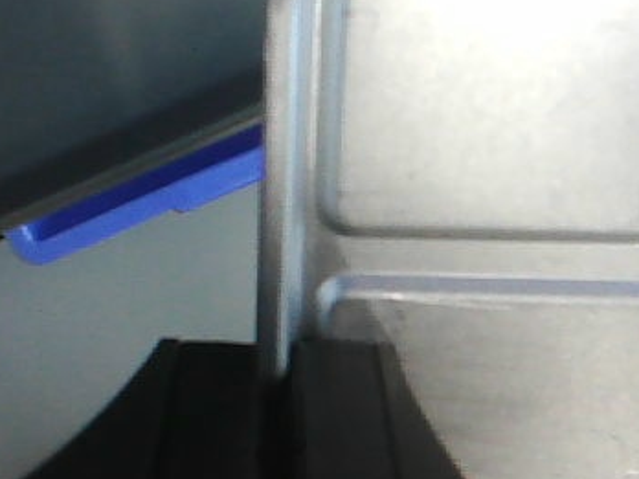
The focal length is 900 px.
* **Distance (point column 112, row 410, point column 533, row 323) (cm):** 6
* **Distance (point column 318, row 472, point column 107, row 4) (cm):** 22
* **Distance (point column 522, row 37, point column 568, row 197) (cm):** 2
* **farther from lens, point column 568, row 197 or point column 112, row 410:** point column 568, row 197
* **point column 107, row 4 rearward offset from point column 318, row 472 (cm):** 19
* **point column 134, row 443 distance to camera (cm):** 9
